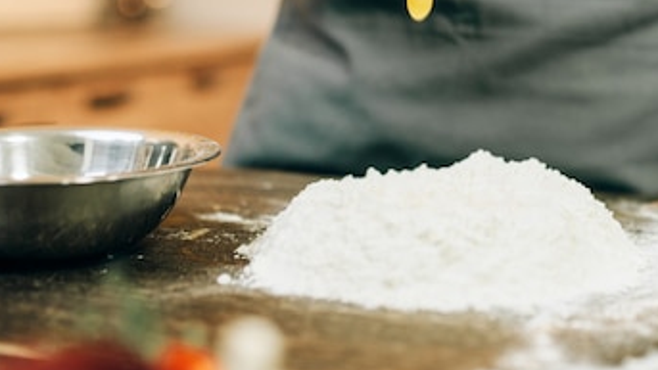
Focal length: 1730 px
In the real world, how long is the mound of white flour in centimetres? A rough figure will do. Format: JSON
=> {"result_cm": 20}
